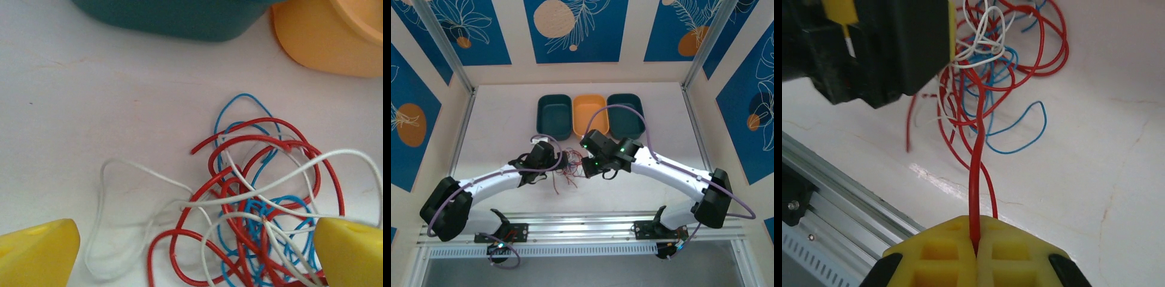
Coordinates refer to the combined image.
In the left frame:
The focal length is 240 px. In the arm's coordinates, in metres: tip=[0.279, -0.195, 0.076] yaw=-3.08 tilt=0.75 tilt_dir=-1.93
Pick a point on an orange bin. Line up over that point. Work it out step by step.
Orange bin: pixel (323, 36)
Spot straight below the gripper: (162, 218)
Error right in the image ≈ 0.104 m
Error up in the image ≈ 0.124 m
Image right, in the arm's axes = (cos(yaw), sin(yaw)) = (cos(-3.08), sin(-3.08)) = (-0.998, -0.062)
Image up, in the arm's axes = (-sin(yaw), cos(yaw)) = (0.062, -0.998)
Move = error right × image right + error up × image up = 0.104 × (-0.998, -0.062) + 0.124 × (0.062, -0.998) = (-0.096, -0.130) m
Goal = tip + move = (0.279, -0.195) + (-0.096, -0.130) = (0.183, -0.325) m
Length of the move = √((-0.096)² + (-0.130)²) = 0.162 m
Lined up before the move (within 0.02 m)? 0.162 ≥ 0.02, so no
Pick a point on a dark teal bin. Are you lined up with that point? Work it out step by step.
Dark teal bin: pixel (179, 15)
Spot straight below the gripper: (162, 218)
Error right in the image ≈ -0.001 m
Error up in the image ≈ 0.118 m
Image right, in the arm's axes = (cos(yaw), sin(yaw)) = (cos(-3.08), sin(-3.08)) = (-0.998, -0.062)
Image up, in the arm's axes = (-sin(yaw), cos(yaw)) = (0.062, -0.998)
Move = error right × image right + error up × image up = -0.001 × (-0.998, -0.062) + 0.118 × (0.062, -0.998) = (0.008, -0.118) m
Goal = tip + move = (0.279, -0.195) + (0.008, -0.118) = (0.287, -0.313) m
Length of the move = √(0.008² + (-0.118)²) = 0.118 m
Lined up (within 0.02 m)? 0.118 ≥ 0.02, so no
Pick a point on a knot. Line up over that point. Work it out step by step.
Knot: pixel (248, 218)
Spot straight below the gripper: (162, 218)
Error right in the image ≈ 0.050 m
Error up in the image ≈ 0.000 m
Image right, in the arm's axes = (cos(yaw), sin(yaw)) = (cos(-3.08), sin(-3.08)) = (-0.998, -0.062)
Image up, in the arm's axes = (-sin(yaw), cos(yaw)) = (0.062, -0.998)
Move = error right × image right + error up × image up = 0.050 × (-0.998, -0.062) + 0.000 × (0.062, -0.998) = (-0.050, -0.003) m
Goal = tip + move = (0.279, -0.195) + (-0.050, -0.003) = (0.229, -0.198) m
Length of the move = √((-0.050)² + (-0.003)²) = 0.050 m
Lined up before the move (within 0.02 m)? 0.050 ≥ 0.02, so no
